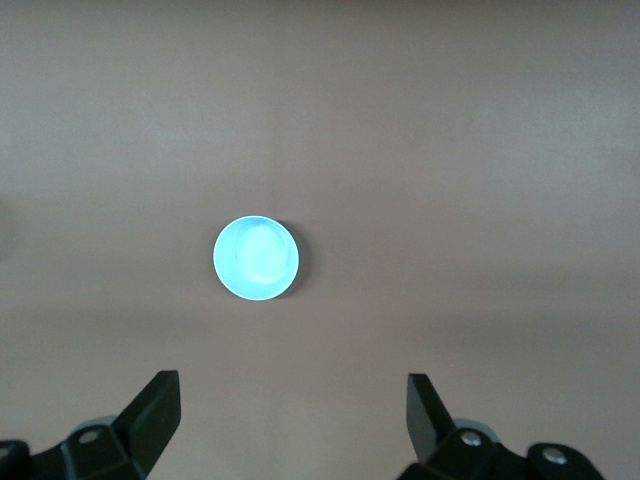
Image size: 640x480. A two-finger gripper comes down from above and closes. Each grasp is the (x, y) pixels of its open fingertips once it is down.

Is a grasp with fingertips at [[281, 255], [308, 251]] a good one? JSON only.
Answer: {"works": true}

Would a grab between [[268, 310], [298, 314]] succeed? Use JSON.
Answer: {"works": false, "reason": "misses"}

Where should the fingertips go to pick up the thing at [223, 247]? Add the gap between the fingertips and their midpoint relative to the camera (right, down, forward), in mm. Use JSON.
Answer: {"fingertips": [[210, 264], [251, 255]], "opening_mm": 64, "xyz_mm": [-135, 27, 569]}

